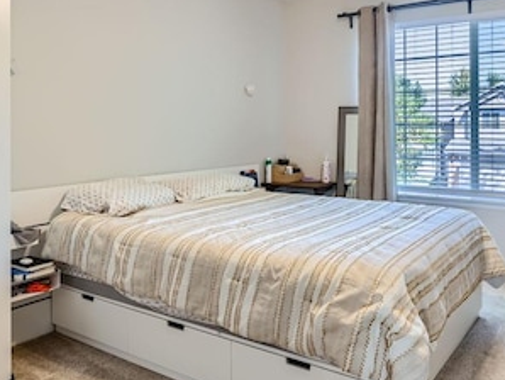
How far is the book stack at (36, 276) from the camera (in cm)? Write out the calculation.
Opposite edges: (10, 270), (57, 270)
True span ≈ 25.1 cm
Apparent span = 57 − 10 = 47 px
Focal length ≈ 490 px
Distance = focal length × true span ÷ apparent span = 490 × 25.1 ÷ 47 = 261.7 cm
